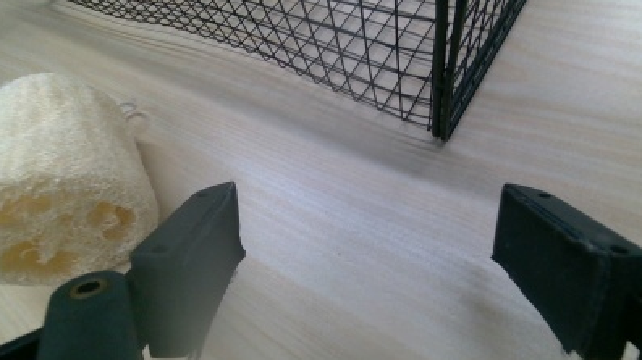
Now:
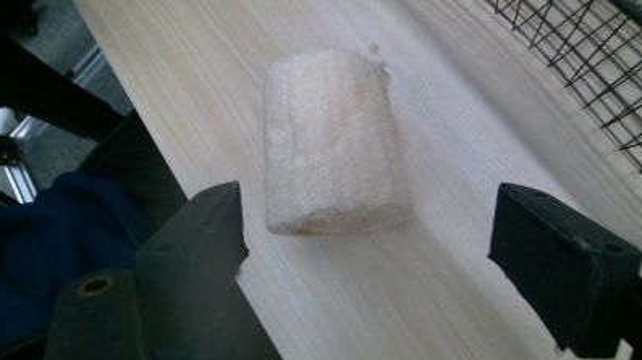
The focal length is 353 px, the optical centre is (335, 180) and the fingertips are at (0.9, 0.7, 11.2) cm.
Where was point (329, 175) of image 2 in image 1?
out of view
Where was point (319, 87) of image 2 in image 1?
[6, 99]
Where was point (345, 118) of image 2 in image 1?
[35, 116]
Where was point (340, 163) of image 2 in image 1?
[16, 146]
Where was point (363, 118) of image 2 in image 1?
[59, 114]
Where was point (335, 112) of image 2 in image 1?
[23, 112]
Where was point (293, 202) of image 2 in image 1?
out of view
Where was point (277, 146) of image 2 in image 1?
out of view
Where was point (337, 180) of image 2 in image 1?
[6, 157]
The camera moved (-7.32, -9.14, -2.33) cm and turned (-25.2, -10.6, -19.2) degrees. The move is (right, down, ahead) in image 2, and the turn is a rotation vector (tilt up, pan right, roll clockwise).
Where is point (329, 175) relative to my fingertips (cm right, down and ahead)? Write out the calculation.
Same point in image 1: out of view, so can't triangulate
Depth ≈ 13.7 cm
Right of the camera = (x - centre x) · depth / focal length = (329 - 335) · 13.7 / 353 = -0.2 cm
Down from the camera = (y - centre y) · depth / focal length = (175 - 180) · 13.7 / 353 = -0.2 cm
Offset = (right, down, depth) - fingertips = (-0.2, -0.2, 13.7) - (0.9, 0.7, 11.2) = (-1.1, -0.9, 2.5) cm
Would the fingertips close on that exact spot? no
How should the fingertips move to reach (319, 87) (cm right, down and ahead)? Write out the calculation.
Same point in image 1: (6, 99)
Lens distortion: small
Without the rotation = (6, 99) rotated by (25.2, 10.6, 19.2) degrees = (113, -185)
Disparity in y = -185 - 87 = -272 px
Pixels from centre = -185 - 180 = -365 px
Depth = (focal length · move down - pixels from centre · move ahead) / disparity = (353 · (-9.14) - (-365) · (-2.33)) / (-272) = (-3226.42 - 850.45) / (-272) = -4076.87 / (-272) = 15.0 cm
Right of the camera = (x - centre x) · depth / focal length = (319 - 335) · 15.0 / 353 = -0.7 cm
Down from the camera = (y - centre y) · depth / focal length = (87 - 180) · 15.0 / 353 = -4.0 cm
Offset = (right, down, depth) - fingertips = (-0.7, -4.0, 15.0) - (0.9, 0.7, 11.2) = (-1.6, -4.7, 3.8) cm
Would the fingertips close on that exact spot? no
